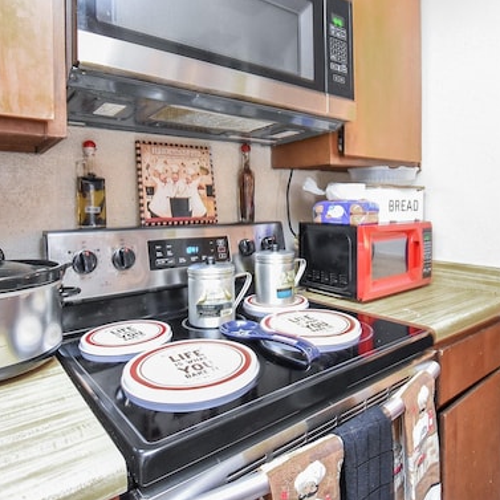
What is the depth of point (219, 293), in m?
0.883
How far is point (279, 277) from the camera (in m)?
1.025
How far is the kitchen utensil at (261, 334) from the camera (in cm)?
77.5
